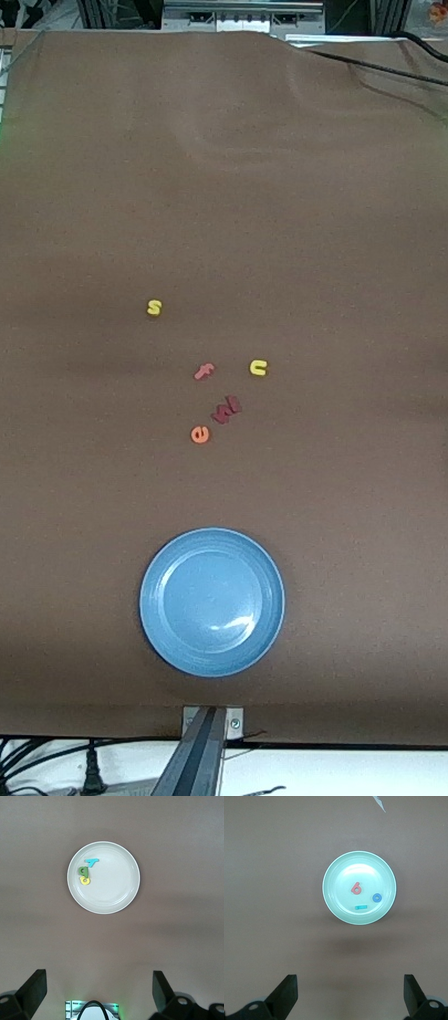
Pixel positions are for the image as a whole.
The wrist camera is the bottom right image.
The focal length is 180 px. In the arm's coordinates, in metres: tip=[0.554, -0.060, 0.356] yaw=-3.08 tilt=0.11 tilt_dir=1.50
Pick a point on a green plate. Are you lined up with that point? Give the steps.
Green plate: at (343, 880)
Spot straight below the gripper: (360, 907)
Gap right in the picture ≈ -0.046 m
Gap up in the picture ≈ 0.076 m
Picture right, in the arm's axes = (cos(yaw), sin(yaw)) = (cos(-3.08), sin(-3.08)) = (-0.998, -0.062)
Picture up, in the arm's axes = (-sin(yaw), cos(yaw)) = (0.062, -0.998)
Move = gap right * picture right + gap up * picture up = -0.046 * (-0.998, -0.062) + 0.076 * (0.062, -0.998) = (0.051, -0.073) m
New position = tip + move = (0.554, -0.060) + (0.051, -0.073) = (0.605, -0.133) m
Length of the move = sqrt(0.051^2 + (-0.073)^2) = 0.089 m
Lined up (within 0.02 m)? 0.089 >= 0.02, so no
